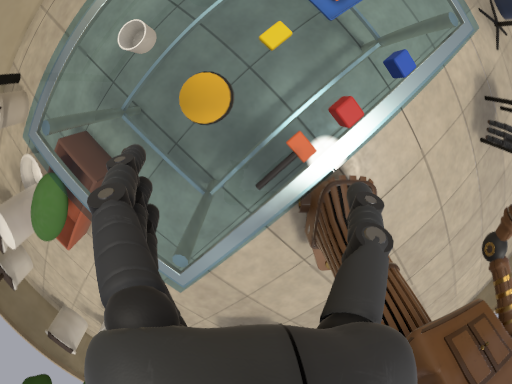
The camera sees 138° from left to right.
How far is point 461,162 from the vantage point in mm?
1206

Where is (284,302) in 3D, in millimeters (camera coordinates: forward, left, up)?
(1719, -256, -991)

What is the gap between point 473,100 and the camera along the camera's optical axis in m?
0.985

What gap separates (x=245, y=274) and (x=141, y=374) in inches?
65.33

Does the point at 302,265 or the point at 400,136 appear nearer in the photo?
the point at 400,136

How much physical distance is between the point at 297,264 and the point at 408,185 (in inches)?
40.74

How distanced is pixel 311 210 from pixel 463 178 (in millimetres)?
1583

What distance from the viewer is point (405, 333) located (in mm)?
427

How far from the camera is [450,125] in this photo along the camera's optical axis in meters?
1.091

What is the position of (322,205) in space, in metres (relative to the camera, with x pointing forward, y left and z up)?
(1.016, -0.329, -0.067)

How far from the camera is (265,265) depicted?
152.6 centimetres

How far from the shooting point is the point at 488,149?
1144 millimetres

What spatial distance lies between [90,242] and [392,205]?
2518 millimetres

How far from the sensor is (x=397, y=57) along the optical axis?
0.312 m

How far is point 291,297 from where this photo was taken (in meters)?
1.692

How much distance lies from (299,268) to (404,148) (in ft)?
3.847

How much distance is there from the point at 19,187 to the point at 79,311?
1979mm

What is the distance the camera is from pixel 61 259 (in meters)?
1.580

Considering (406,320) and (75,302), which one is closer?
(406,320)

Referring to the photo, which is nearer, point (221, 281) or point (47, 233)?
point (47, 233)

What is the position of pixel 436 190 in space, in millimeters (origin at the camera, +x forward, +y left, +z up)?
(1306, -1486, 12)

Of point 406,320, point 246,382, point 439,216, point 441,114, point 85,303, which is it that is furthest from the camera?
point 85,303

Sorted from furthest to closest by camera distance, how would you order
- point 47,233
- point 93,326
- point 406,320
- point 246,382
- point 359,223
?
point 93,326, point 47,233, point 406,320, point 359,223, point 246,382
